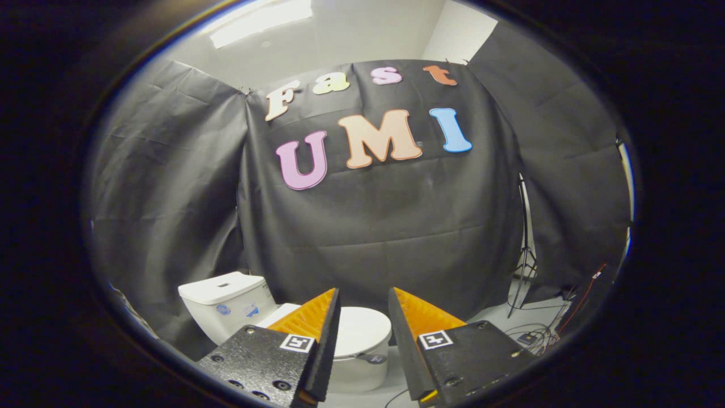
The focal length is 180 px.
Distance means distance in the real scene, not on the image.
distance the point at (467, 134) to the point at (448, 156) ... 0.229 metres
depth at the point at (467, 134) ... 0.801 metres
d(the point at (333, 200), the point at (494, 139)) ... 0.962 metres
the point at (402, 281) depth (from camera) ... 0.708 metres
